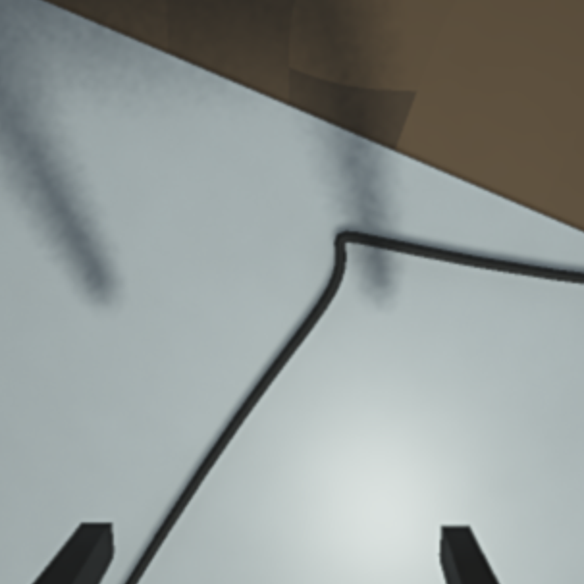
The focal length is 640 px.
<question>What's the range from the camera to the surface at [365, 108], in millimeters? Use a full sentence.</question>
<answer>Seen from the camera, the surface at [365, 108] lies at a depth of 200 millimeters.</answer>
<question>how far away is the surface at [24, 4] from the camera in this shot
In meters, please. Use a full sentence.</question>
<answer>The camera sees the surface at [24, 4] at a depth of 0.195 meters.</answer>
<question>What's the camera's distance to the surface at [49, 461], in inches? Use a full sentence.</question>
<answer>The estimated depth of the surface at [49, 461] from the camera is 8.8 inches.</answer>
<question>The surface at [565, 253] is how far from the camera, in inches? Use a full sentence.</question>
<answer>The camera is separated from the surface at [565, 253] by 8.1 inches.</answer>
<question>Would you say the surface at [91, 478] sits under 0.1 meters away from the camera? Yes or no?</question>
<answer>no</answer>
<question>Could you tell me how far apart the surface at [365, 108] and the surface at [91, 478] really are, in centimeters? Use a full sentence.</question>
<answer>The estimated distance from the surface at [91, 478] to the surface at [365, 108] is 15.4 centimeters.</answer>
